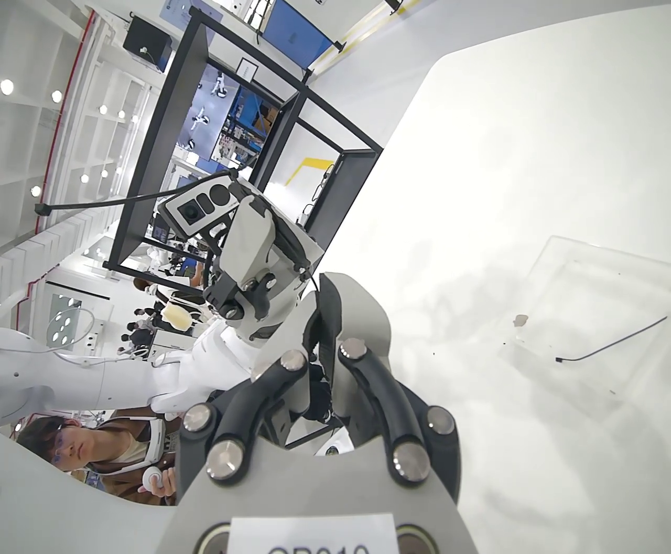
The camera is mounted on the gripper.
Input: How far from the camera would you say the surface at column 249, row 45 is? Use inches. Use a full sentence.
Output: Seen from the camera, the surface at column 249, row 45 lies at a depth of 27.2 in.
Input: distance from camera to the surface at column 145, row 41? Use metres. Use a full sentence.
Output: The distance from the camera to the surface at column 145, row 41 is 3.010 m.
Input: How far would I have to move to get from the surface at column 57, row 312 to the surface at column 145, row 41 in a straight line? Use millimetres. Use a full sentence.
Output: Between the surface at column 57, row 312 and the surface at column 145, row 41, the distance is 4246 mm.
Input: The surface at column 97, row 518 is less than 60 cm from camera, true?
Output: Yep
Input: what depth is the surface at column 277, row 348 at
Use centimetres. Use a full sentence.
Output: From where the picture was taken, the surface at column 277, row 348 is about 9.0 cm away.
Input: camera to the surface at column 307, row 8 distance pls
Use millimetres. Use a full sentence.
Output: The surface at column 307, row 8 is at a depth of 3574 mm.
